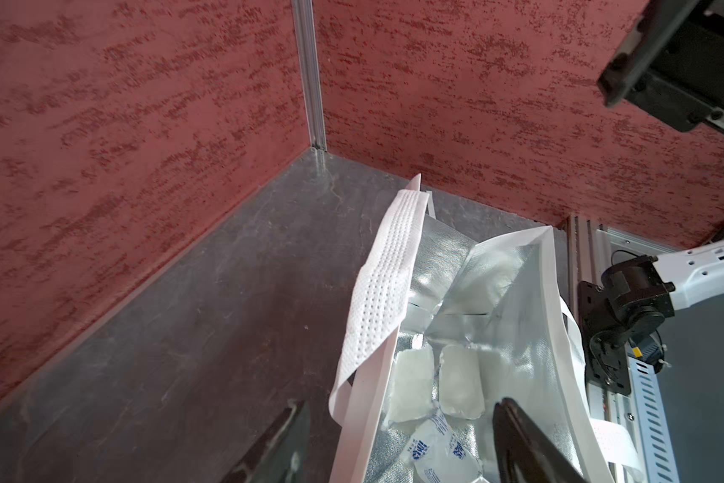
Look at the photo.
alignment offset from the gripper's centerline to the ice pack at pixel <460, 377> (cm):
right by 8.3 / down by 24.3
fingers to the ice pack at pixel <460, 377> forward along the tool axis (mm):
222
